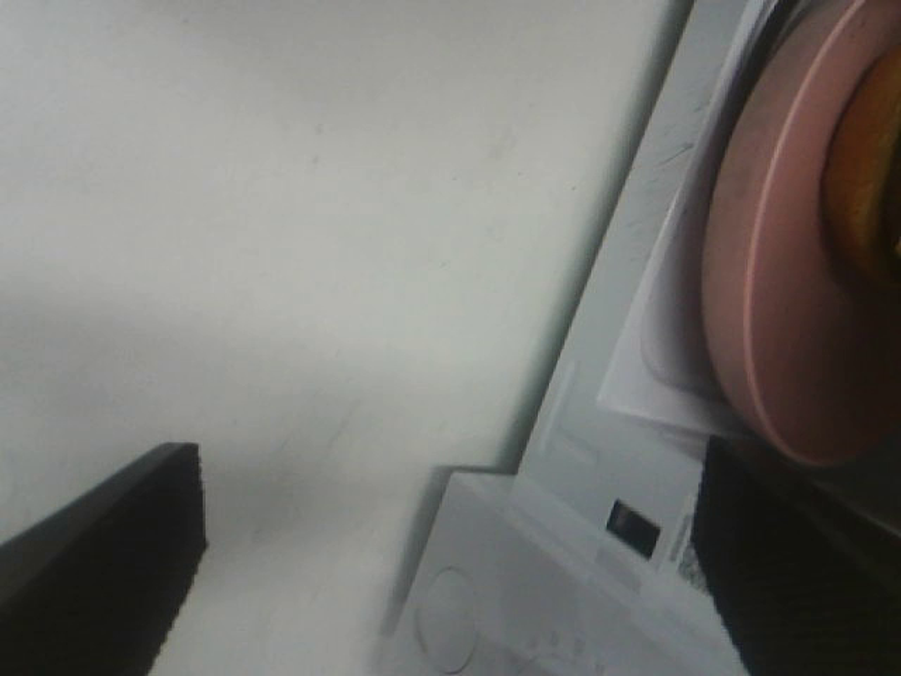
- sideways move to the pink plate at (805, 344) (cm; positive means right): 16.3
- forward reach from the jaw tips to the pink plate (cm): 18.6
